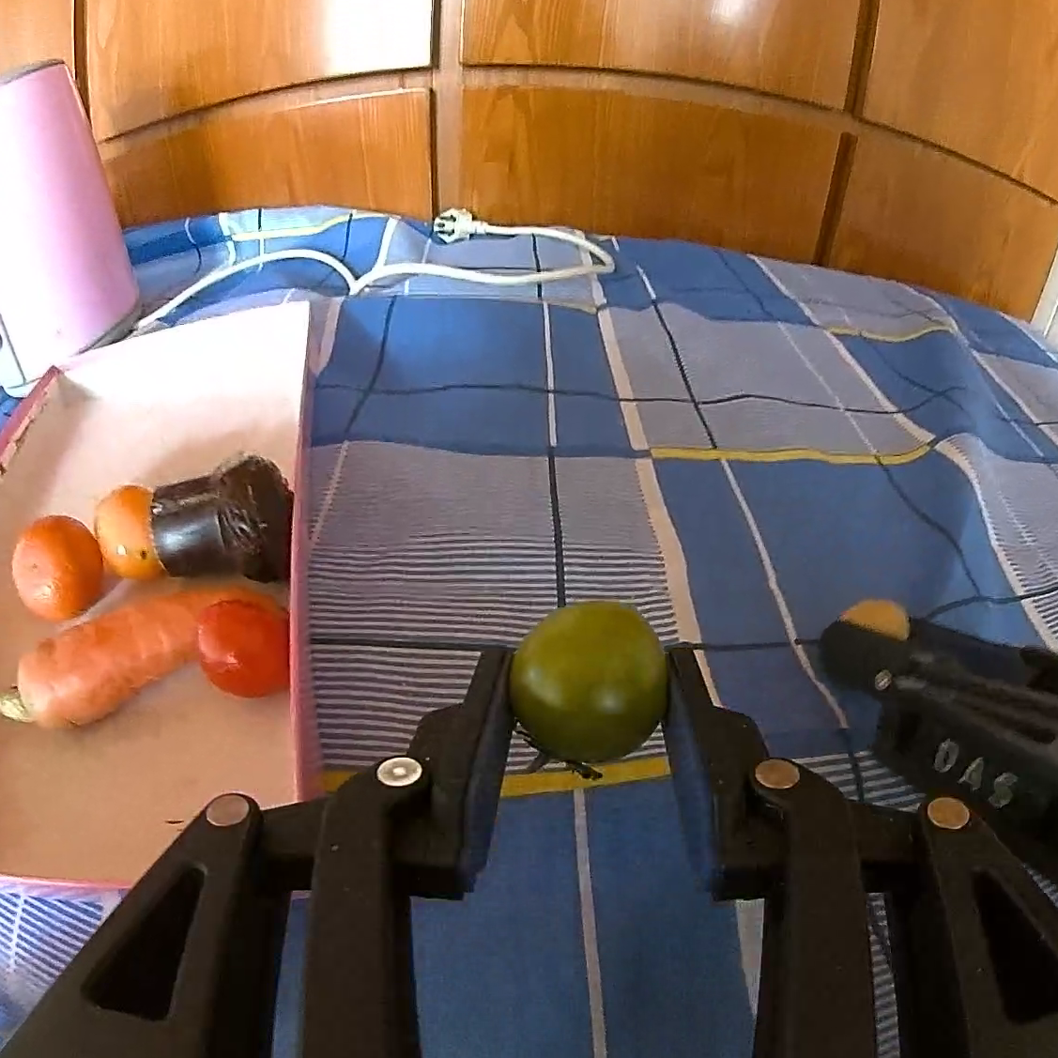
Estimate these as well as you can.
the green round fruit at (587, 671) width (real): 3.0 cm
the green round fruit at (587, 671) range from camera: 10.2 cm
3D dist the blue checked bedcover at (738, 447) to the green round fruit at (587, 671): 19.6 cm
